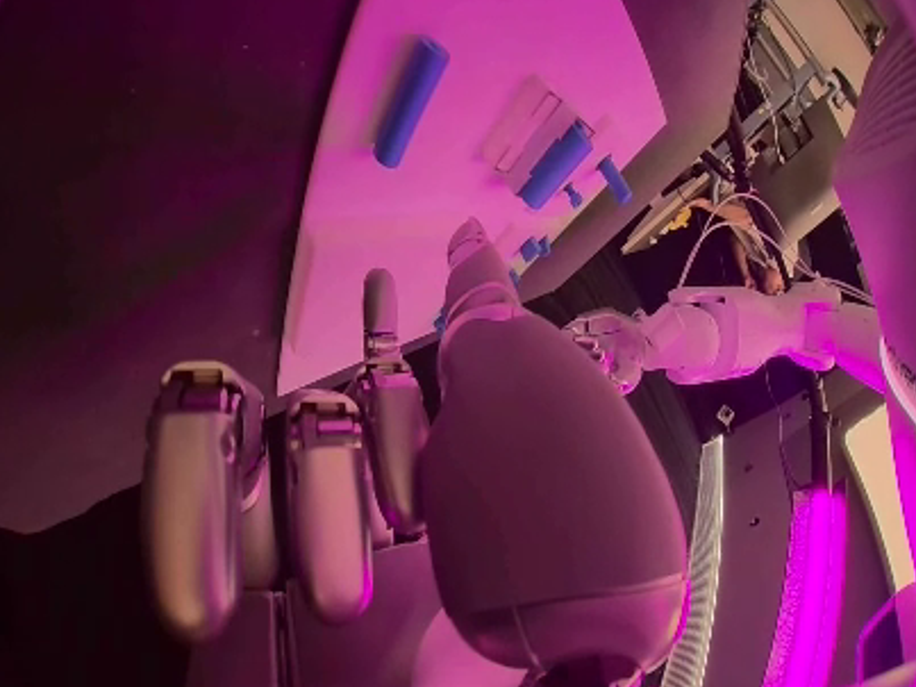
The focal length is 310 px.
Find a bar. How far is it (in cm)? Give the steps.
Pixel: (412, 98)
Edges: (379, 163), (435, 44)
Size in pixels = √((435 - 379)² + (163 - 44)²) = 132 px
Actual size ≈ 4.9 cm
Depth = focal length · actual size / size in pixels = 310 · 4.9 / 132 = 11.5 cm
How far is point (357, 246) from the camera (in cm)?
19.5
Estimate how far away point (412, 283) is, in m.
0.29
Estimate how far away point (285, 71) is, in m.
0.09
